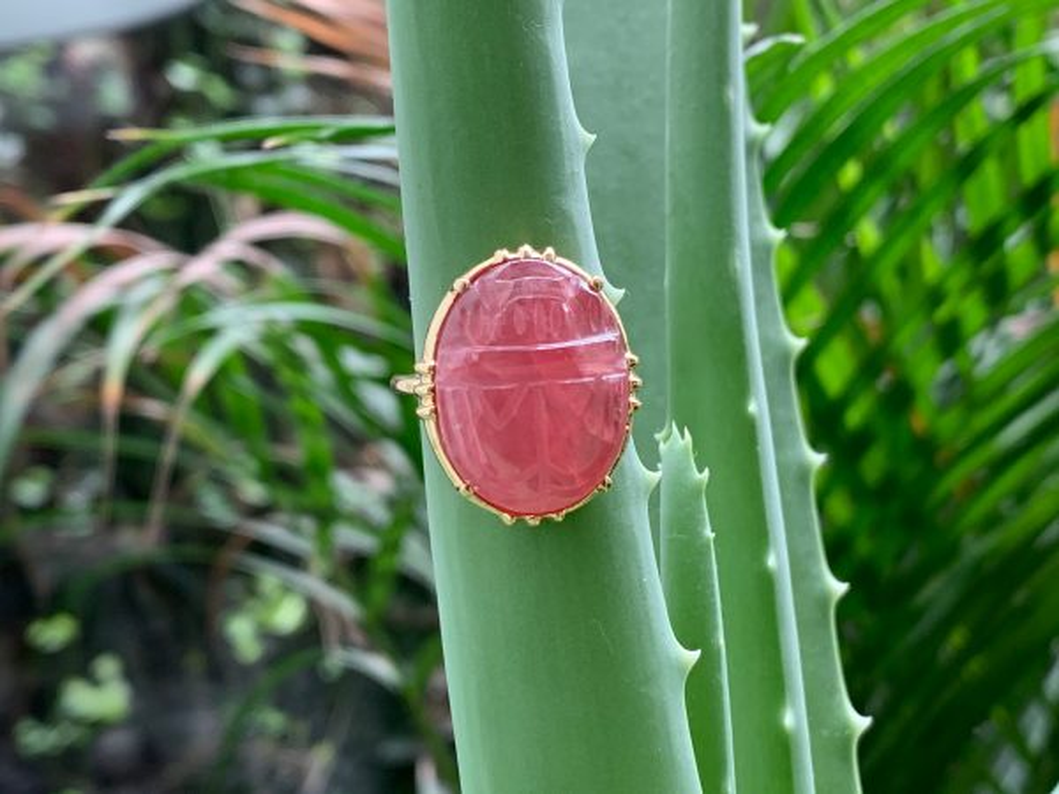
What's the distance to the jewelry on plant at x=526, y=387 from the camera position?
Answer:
about 162mm
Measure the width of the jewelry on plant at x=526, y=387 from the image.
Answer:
about 20mm
